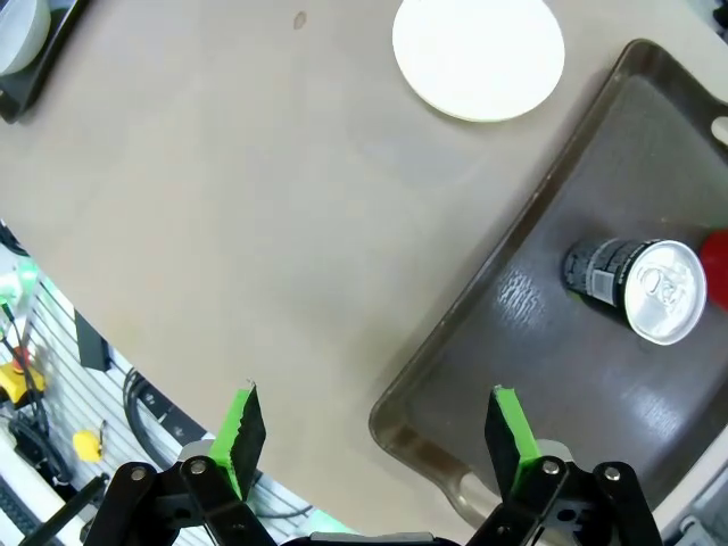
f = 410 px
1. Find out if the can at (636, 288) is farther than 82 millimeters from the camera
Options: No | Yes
Yes
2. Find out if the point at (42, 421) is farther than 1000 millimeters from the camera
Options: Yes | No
No
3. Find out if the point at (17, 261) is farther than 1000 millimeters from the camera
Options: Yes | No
No
